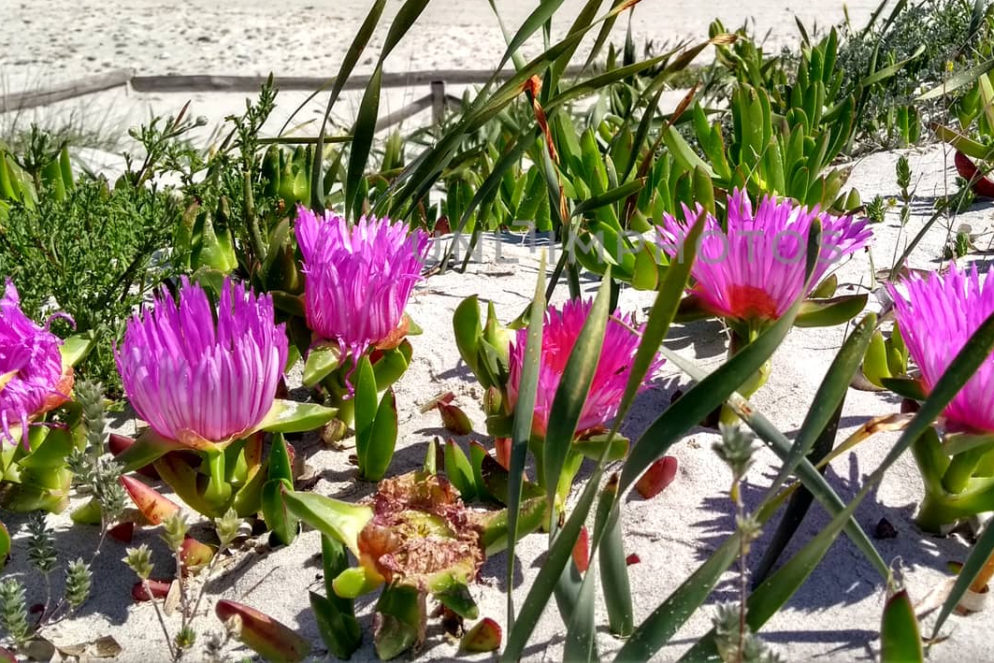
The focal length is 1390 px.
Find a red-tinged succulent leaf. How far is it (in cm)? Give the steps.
Location: (264, 633)
Edge pixels: (214, 605), (306, 655)
Size in the image = √((306 - 214)² + (655 - 605)²) = 105 px
Physical size ≈ 3.5 cm
Depth = focal length · physical size / size in the image = 1390 · 3.5 / 105 = 46.3 cm
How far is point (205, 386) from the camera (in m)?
0.471
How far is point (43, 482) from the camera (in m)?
0.537
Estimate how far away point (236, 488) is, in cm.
52.4
